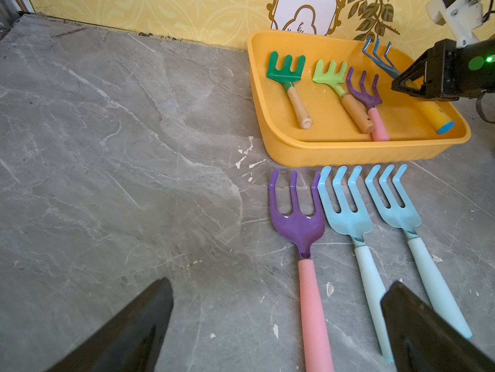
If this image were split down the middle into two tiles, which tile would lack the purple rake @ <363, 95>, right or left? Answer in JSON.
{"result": "left"}
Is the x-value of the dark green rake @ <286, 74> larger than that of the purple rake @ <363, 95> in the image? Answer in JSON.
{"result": "no"}
